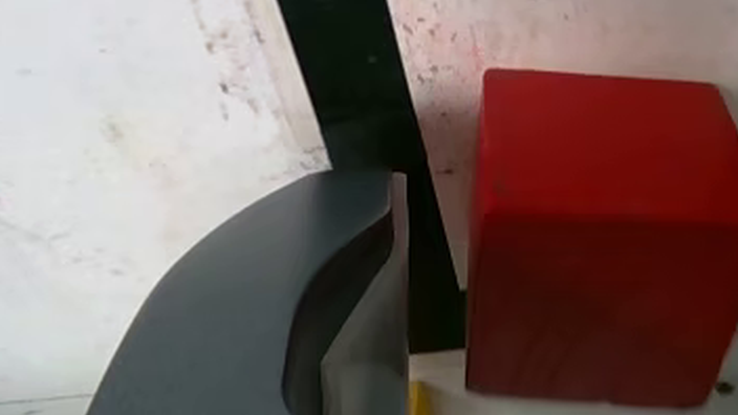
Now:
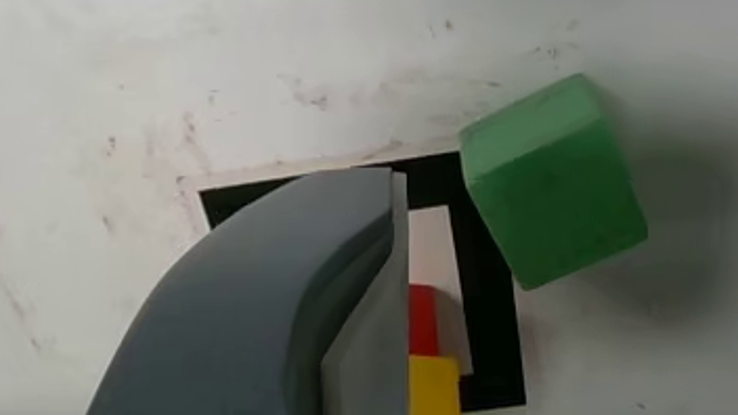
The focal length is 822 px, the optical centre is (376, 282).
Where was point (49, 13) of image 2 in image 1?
out of view
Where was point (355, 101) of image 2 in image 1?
out of view
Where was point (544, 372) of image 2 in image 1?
out of view
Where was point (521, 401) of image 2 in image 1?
out of view
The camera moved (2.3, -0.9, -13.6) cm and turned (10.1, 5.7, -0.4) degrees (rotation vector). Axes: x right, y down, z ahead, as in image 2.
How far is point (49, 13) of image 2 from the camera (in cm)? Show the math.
Match in image 1: out of view, so can't triangulate
Depth by eye ≈ 23.7 cm
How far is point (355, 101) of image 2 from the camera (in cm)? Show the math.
Match in image 1: out of view, so can't triangulate
Depth by eye ≈ 24.9 cm
